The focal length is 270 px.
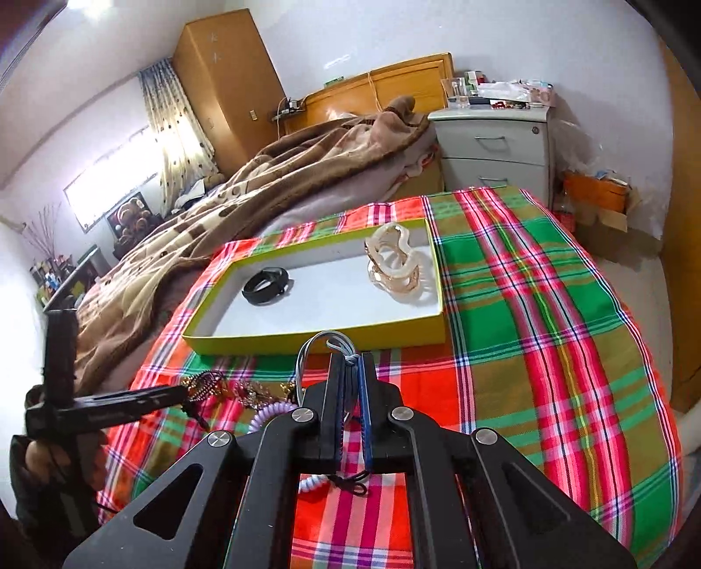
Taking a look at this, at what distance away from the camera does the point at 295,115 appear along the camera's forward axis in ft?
5.583

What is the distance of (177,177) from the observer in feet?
6.645

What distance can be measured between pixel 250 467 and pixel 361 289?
0.226 m

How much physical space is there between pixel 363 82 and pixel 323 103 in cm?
40.5

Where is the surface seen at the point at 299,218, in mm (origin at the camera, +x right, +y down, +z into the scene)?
(-118, -184, 632)

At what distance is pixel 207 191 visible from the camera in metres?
2.103

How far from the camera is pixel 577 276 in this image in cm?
18.9

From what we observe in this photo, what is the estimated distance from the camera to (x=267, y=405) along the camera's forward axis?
0.200 m

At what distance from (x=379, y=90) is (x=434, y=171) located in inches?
28.68

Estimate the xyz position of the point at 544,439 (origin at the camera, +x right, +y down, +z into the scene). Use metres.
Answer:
(0.122, 0.091, 0.117)

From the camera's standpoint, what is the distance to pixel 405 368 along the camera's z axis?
0.196 m

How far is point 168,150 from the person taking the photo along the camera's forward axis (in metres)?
1.856

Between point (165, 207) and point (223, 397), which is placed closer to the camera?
point (223, 397)

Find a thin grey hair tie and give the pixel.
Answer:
(307,350)

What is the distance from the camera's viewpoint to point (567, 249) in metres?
0.216

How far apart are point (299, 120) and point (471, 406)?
7.012 ft

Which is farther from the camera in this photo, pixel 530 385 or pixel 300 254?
pixel 300 254

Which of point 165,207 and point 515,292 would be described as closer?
point 515,292
